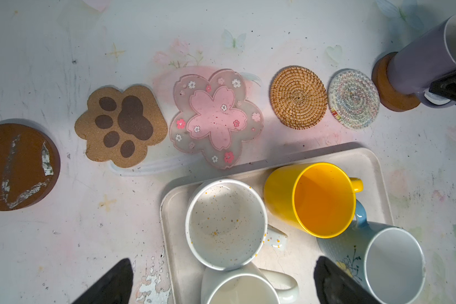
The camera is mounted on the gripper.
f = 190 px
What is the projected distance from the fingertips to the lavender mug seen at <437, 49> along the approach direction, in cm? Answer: 24.5 cm.
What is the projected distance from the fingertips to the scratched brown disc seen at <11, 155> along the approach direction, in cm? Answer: 15.7 cm.
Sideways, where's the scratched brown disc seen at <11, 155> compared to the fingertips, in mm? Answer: 284 mm to the left.
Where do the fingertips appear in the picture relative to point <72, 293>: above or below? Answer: Above.
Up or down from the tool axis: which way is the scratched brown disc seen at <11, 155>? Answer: Down.
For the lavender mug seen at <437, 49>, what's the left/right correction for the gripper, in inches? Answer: 12.3 in to the right.
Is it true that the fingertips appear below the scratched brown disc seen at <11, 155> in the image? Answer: Yes.
